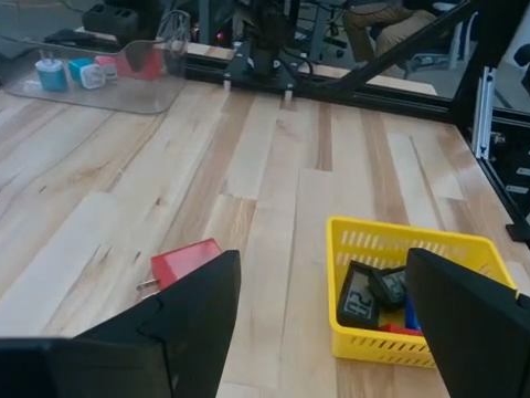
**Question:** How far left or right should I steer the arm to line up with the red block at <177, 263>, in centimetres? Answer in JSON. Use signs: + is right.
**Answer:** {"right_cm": -10.8}

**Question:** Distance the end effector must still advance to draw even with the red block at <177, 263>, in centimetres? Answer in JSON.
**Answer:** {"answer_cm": 16.1}

